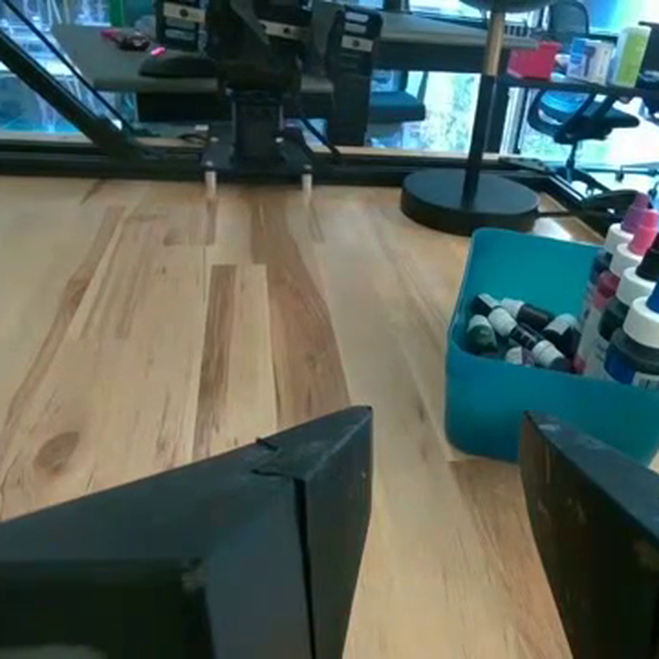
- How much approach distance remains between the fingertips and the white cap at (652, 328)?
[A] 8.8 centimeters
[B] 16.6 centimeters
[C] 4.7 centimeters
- B
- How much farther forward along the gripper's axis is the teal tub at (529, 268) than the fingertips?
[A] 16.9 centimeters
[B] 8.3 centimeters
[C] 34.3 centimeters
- C
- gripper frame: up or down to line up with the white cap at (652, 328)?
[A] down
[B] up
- A
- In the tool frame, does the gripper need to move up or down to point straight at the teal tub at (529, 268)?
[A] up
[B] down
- B
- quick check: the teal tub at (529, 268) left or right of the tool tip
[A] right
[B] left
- A
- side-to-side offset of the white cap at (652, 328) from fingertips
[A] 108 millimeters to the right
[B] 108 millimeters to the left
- A
